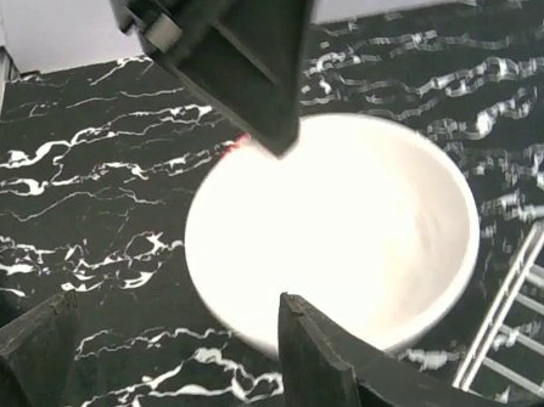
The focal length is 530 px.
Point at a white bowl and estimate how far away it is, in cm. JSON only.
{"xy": [338, 225], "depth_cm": 24.8}
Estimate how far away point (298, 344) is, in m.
0.115
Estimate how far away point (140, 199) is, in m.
0.485
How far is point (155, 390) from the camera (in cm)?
39.5
